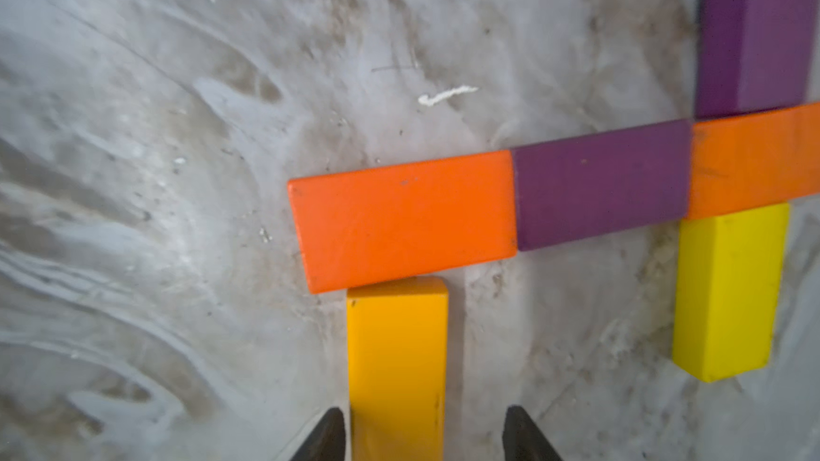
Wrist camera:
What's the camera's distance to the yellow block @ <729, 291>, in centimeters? approx. 11.2 centimeters
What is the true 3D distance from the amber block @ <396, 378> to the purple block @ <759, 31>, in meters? approx. 0.143 meters
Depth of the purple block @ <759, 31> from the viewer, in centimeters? approx. 9.3 centimeters
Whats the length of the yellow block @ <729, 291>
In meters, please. approx. 0.059 meters
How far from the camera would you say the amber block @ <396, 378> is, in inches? approx. 3.7 inches
